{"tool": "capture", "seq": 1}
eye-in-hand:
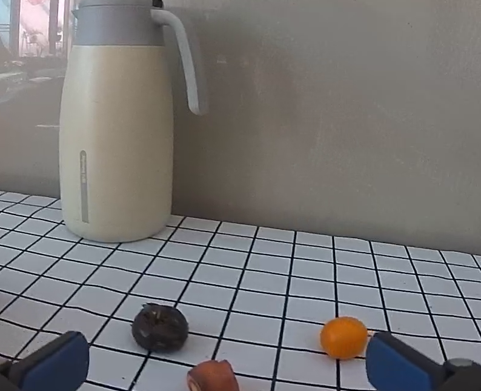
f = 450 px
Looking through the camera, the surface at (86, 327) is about 33.9 centimetres away.
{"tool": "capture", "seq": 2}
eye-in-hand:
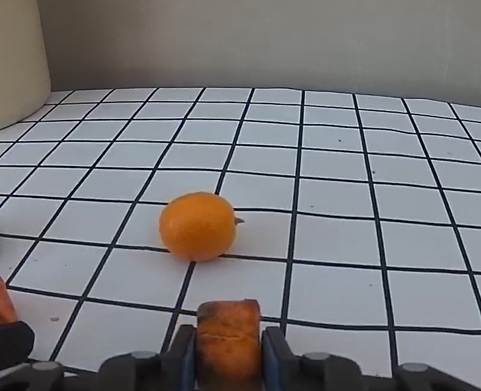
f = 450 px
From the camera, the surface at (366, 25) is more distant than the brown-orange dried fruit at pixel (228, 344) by 27.1 centimetres.
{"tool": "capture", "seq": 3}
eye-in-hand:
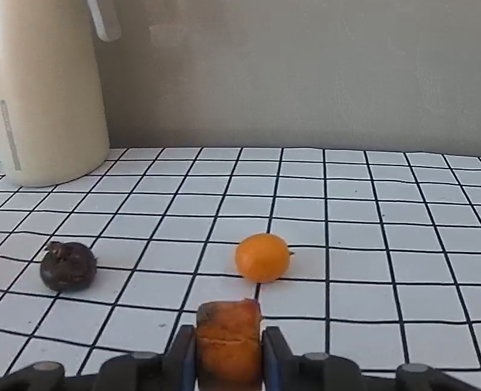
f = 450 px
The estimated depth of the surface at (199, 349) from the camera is 12.2 centimetres.
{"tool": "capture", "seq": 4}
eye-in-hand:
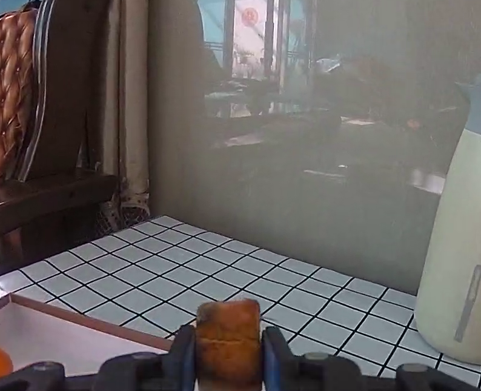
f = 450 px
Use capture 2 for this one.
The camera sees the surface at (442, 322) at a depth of 18.1 centimetres.
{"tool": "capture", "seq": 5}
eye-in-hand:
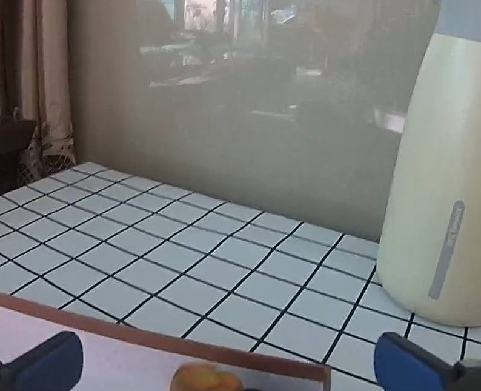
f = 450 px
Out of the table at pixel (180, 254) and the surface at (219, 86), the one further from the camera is the surface at (219, 86).
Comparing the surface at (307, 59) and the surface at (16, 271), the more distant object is the surface at (307, 59).
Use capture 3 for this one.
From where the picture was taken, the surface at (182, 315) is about 28.0 centimetres away.
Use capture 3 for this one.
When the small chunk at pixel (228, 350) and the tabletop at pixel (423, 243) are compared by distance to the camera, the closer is the small chunk.
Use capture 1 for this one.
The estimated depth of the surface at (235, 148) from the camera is 57.3 centimetres.
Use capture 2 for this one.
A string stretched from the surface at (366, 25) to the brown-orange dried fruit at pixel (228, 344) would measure 36.0 centimetres.
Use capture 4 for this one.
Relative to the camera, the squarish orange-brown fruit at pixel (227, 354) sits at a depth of 12.0 centimetres.
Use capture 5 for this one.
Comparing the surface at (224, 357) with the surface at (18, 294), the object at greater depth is the surface at (18, 294).
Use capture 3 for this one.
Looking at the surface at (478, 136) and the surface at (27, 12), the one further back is the surface at (478, 136).
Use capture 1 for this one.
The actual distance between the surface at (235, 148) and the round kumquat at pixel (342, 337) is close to 31.4 centimetres.
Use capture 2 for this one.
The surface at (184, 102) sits 39.5 centimetres from the camera.
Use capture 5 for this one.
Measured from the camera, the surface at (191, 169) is 58.0 centimetres away.
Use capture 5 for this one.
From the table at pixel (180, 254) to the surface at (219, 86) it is 21.9 centimetres.
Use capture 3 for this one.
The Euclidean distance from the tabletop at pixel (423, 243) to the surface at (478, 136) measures 24.0 centimetres.
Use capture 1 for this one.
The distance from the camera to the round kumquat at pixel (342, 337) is 31.8 centimetres.
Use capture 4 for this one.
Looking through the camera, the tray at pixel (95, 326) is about 34.8 centimetres away.
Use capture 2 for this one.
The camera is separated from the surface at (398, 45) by 40.0 centimetres.
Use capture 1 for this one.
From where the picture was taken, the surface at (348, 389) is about 29.5 centimetres away.
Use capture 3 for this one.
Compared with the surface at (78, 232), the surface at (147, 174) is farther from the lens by 9.8 centimetres.
